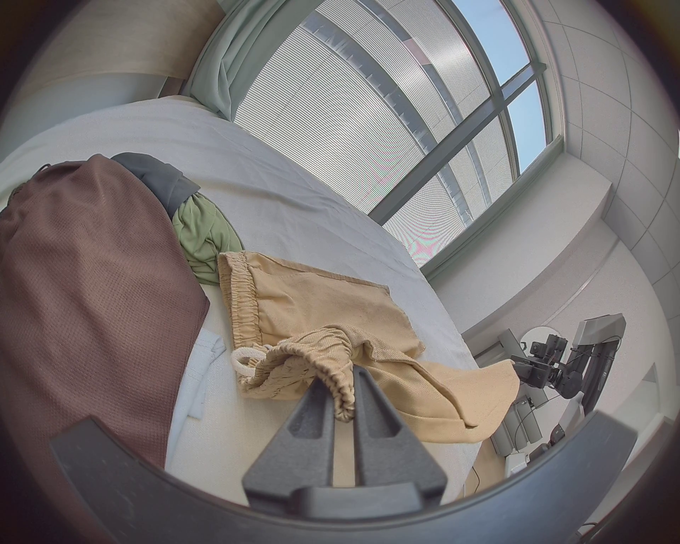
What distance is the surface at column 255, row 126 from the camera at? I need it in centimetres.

81.2

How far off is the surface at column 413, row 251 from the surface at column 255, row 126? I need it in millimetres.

1775

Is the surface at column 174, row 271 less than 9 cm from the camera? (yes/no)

No.

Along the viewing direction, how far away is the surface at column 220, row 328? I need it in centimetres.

17.9

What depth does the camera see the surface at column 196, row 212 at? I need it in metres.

0.197

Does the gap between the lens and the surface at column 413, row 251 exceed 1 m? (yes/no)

Yes.

